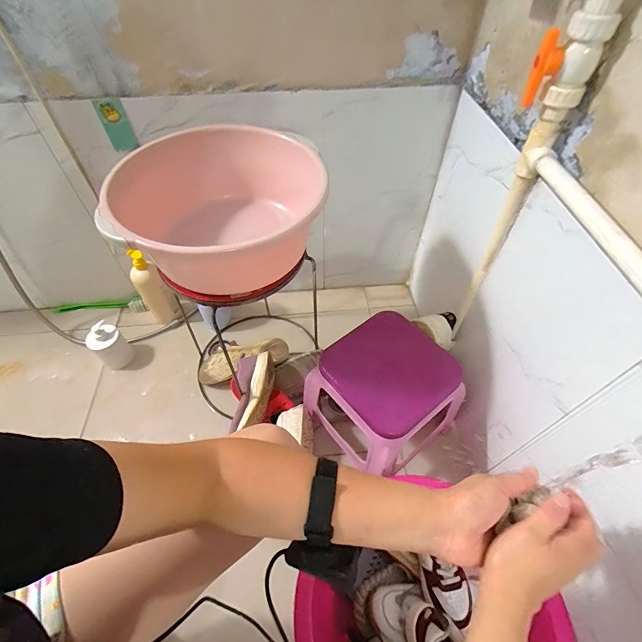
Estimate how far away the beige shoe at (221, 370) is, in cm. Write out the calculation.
Edge pixels: (199, 374), (287, 344)
True size across the line of sight: about 25.7 cm
Size in pixels = sqrt((287 - 199)^2 + (374 - 344)^2) = 93 px
Focal length: about 360 px
Distance = focal length * true size / size in pixels = 360 * 25.7 / 93 = 99.5 cm
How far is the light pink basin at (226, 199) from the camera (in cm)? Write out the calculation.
Edge pixels: (97, 207), (324, 207)
True size across the line of sight: about 39.1 cm
Size in pixels = 324 - 97 = 227 px
Distance = focal length * true size / size in pixels = 360 * 39.1 / 227 = 62.0 cm
